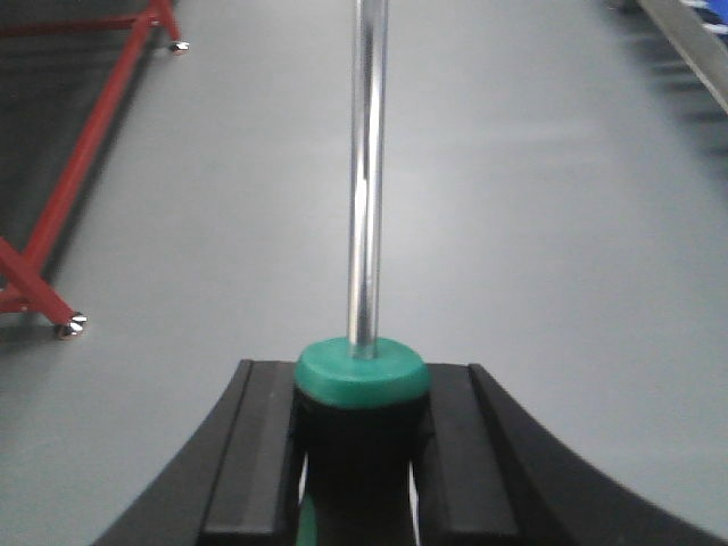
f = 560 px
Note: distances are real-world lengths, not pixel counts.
How far is pixel (686, 452) away from pixel (321, 168)?
1.24 m
How far is pixel (415, 79) away from pixel (96, 494)?
1.74 m
How far is pixel (403, 193) away from pixel (512, 126)?
0.49 m
is pixel (403, 193) further away than 0.77 m from cam
yes
What distance is pixel (686, 452) from the camera at?
1.18 m
Let me know the depth of pixel (415, 79).
2.19 m
Depth ordering question: pixel (512, 126) in front of pixel (96, 494) relative to the camera?
no
